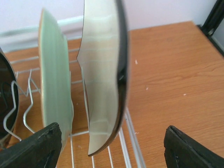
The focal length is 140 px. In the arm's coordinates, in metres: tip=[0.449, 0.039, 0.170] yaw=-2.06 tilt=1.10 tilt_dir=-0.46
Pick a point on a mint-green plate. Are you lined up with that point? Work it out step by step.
Mint-green plate: pixel (54, 84)
Spot straight below the gripper: (119, 158)
Offset right in the image ~ -0.049 m
Offset up in the image ~ 0.037 m
Image right, in the arm's axes = (cos(yaw), sin(yaw)) = (cos(-2.06), sin(-2.06)) = (-0.470, -0.883)
Image up, in the arm's axes = (-sin(yaw), cos(yaw)) = (0.883, -0.470)
Move = offset right * image right + offset up * image up = -0.049 * (-0.470, -0.883) + 0.037 * (0.883, -0.470) = (0.056, 0.026) m
Goal = tip + move = (0.449, 0.039) + (0.056, 0.026) = (0.505, 0.065) m
Length of the move = sqrt(0.056**2 + 0.026**2) = 0.062 m
Lined up (within 0.02 m)? 0.062 >= 0.02, so no
